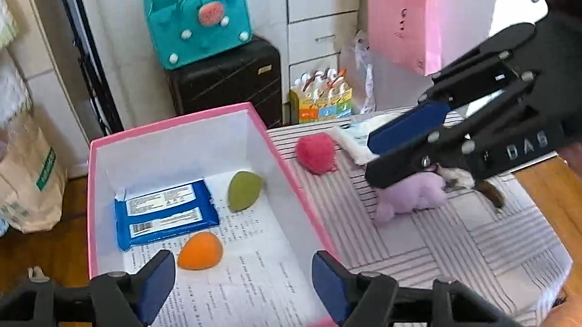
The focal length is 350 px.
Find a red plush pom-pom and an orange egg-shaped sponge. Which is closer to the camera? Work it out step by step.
Red plush pom-pom: at (315, 152), depth ≈ 47.1 cm
Orange egg-shaped sponge: at (202, 251), depth ≈ 37.5 cm
Comparison: 37.5 < 47.1
Answer: orange egg-shaped sponge
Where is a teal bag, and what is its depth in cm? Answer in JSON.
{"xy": [200, 20], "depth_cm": 91.4}
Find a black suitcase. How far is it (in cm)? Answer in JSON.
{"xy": [244, 73], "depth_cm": 104.1}
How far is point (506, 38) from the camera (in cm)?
16.2
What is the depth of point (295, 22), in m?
1.232
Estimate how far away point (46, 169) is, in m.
1.069
